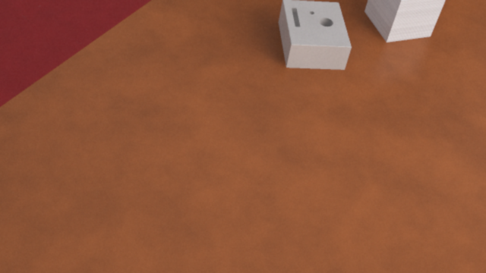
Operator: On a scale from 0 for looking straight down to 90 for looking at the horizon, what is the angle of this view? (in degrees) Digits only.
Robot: 43
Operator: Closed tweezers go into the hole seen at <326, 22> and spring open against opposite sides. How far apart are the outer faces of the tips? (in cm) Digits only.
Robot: 1.7
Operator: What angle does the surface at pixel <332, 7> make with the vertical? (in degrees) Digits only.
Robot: 90
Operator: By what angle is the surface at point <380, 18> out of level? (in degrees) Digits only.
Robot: 90
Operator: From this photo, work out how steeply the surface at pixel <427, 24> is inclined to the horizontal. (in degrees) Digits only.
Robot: 90
